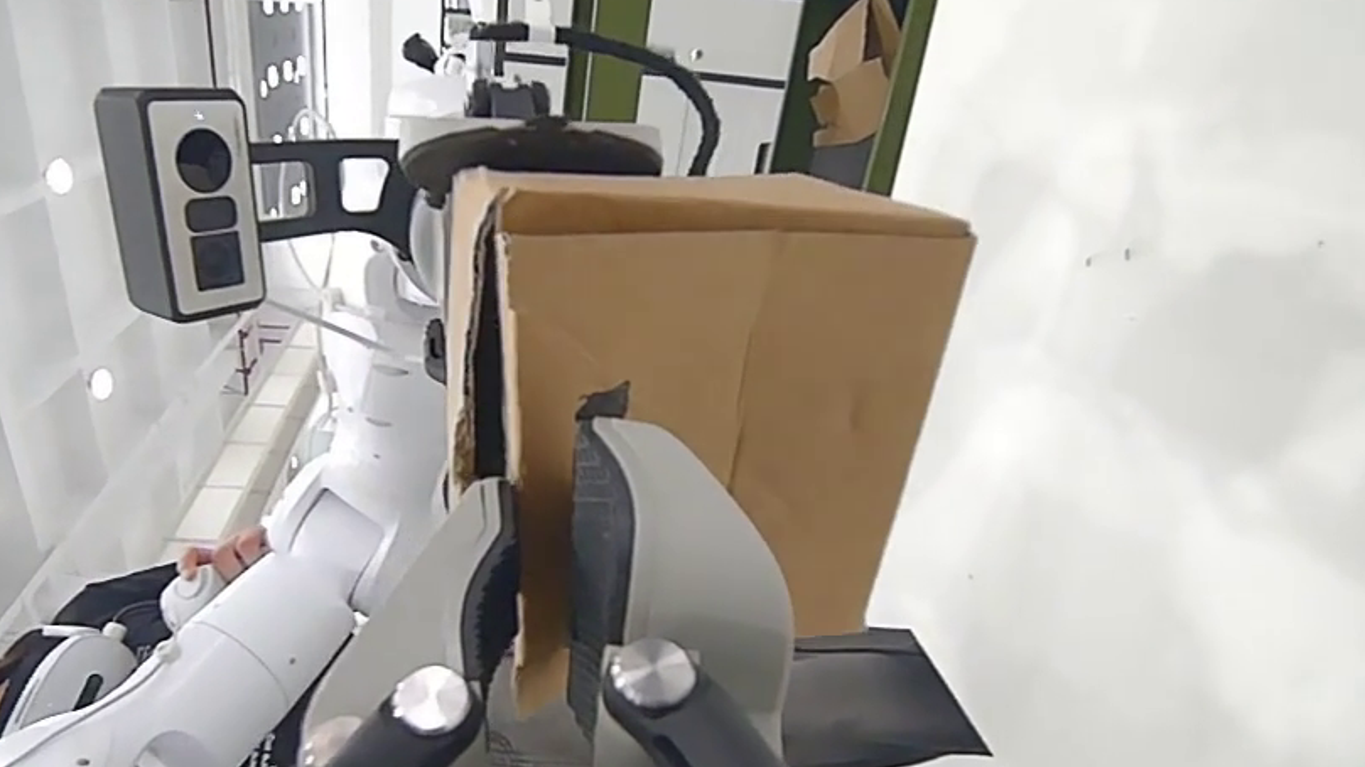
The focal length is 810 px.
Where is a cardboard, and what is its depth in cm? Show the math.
Pixel: (849, 66)
Edges: (852, 5), (852, 144)
Size in the image = 144 - 5 = 139 px
True size ~ 14.8 cm
Distance from the camera = focal length * true size / size in the image = 810 * 14.8 / 139 = 86.2 cm
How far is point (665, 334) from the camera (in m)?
0.134
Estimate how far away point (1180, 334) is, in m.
0.300
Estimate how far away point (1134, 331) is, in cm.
32.2
